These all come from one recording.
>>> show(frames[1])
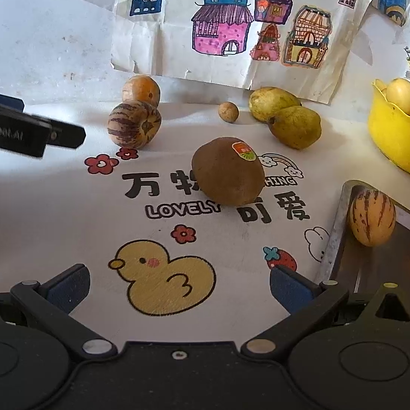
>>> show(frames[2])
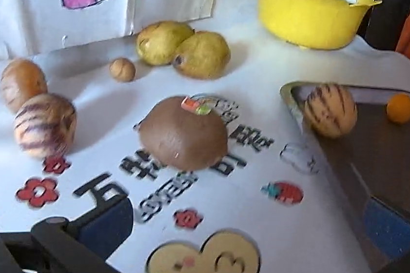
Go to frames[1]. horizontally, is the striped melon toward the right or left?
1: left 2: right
2
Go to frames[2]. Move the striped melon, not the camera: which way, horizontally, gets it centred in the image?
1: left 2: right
1
